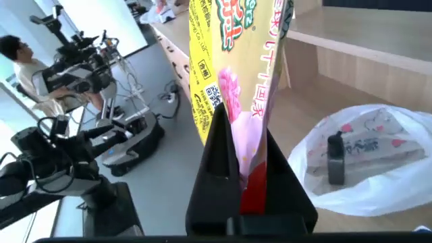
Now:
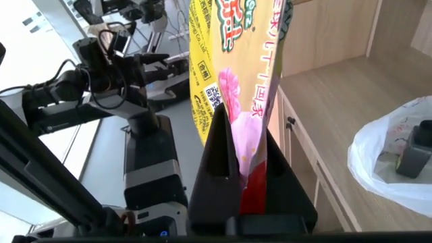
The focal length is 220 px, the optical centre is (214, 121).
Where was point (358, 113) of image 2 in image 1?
[292, 137]
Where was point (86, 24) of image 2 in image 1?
[32, 103]
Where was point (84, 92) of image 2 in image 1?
[29, 181]
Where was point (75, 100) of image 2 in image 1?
[20, 192]
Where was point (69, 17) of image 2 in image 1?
[13, 100]
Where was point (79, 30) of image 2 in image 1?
[25, 110]
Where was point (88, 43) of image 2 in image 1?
[27, 134]
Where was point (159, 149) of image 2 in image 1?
[119, 218]
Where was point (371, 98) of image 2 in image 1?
[299, 122]
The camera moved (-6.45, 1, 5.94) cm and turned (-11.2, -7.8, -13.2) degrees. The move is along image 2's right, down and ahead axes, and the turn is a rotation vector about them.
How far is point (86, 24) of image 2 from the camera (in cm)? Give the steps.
Match in image 1: (32, 103)
Lens distortion: small
With the camera's turn undone = (32, 103) rotated by (11.2, 7.8, 13.2) degrees = (83, 26)
Shift in x = 83 − 86 = -3 px, too small to triangulate
Depth ≈ 258.0 cm
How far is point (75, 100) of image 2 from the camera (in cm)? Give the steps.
Match in image 1: (20, 192)
Lens distortion: small
With the camera's turn undone = (20, 192) rotated by (11.2, 7.8, 13.2) degrees = (66, 106)
Shift in x = 66 − 75 = -9 px, too small to triangulate
Depth ≈ 56.0 cm
